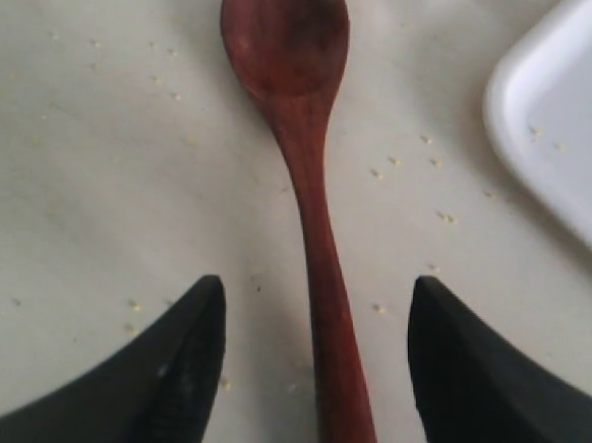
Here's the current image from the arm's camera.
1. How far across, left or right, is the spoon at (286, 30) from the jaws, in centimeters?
Probably 1.1 centimeters left.
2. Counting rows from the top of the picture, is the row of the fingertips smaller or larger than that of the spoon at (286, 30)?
The row number is larger for the fingertips.
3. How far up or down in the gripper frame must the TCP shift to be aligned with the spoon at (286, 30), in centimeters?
Go 6.0 centimeters up.
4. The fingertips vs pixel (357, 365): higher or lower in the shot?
The fingertips are higher in the shot.
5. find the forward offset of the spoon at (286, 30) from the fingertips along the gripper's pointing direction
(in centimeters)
6.8 centimeters along the approach axis.
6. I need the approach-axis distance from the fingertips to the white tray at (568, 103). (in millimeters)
Something like 77 millimeters.
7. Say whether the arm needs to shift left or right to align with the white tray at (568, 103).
Right, that's it.
